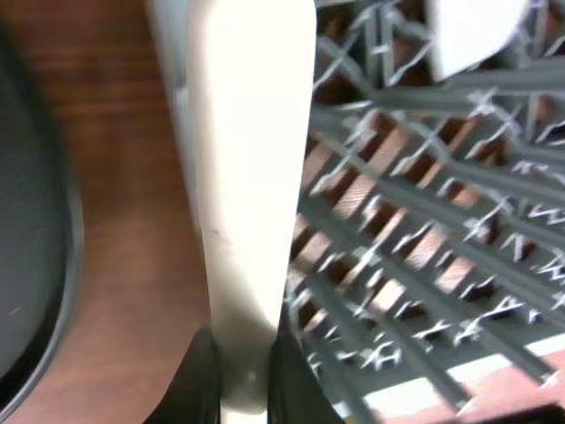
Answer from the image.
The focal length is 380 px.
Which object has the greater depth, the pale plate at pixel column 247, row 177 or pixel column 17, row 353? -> pixel column 17, row 353
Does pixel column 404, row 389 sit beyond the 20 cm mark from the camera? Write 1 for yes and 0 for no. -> 1
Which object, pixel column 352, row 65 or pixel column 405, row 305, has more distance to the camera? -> pixel column 405, row 305
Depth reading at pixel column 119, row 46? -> approx. 19.3 cm
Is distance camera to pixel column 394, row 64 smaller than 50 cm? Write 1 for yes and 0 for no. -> 1
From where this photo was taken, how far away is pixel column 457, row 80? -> approx. 23.1 cm
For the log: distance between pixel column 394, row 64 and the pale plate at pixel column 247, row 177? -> approx. 18.0 cm
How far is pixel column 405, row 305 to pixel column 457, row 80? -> approx. 15.2 cm
